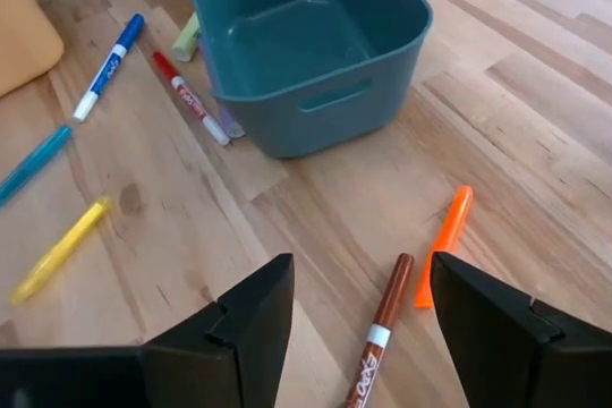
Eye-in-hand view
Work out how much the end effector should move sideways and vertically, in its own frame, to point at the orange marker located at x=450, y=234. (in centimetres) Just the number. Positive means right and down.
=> [6.3, 4.3]
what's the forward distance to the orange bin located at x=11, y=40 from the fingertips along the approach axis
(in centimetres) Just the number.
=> 25.6
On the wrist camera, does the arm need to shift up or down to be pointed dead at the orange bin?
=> up
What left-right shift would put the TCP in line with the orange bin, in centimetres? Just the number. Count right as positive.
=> -29.6
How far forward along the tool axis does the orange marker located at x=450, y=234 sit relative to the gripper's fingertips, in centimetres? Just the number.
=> 11.4
